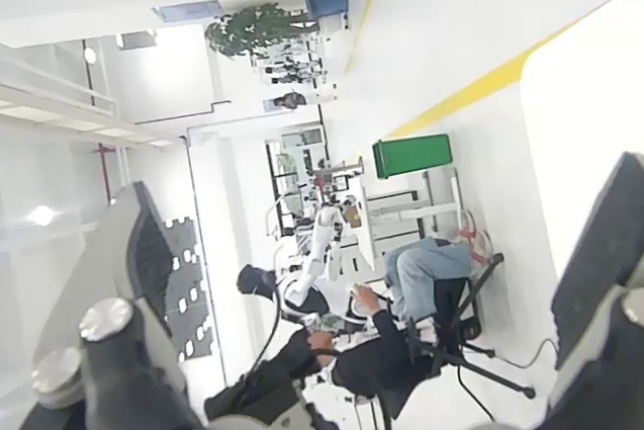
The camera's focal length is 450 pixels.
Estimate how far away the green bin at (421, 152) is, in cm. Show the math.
Real span: about 48.8 cm
Edge pixels: (374, 160), (450, 150)
Apparent span = sqrt((450 - 374)^2 + (160 - 150)^2) = 77 px
Distance = focal length * real span / apparent span = 450 * 48.8 / 77 = 285.2 cm
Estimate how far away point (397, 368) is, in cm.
218.0
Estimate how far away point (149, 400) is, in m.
0.069
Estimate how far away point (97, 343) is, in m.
0.077
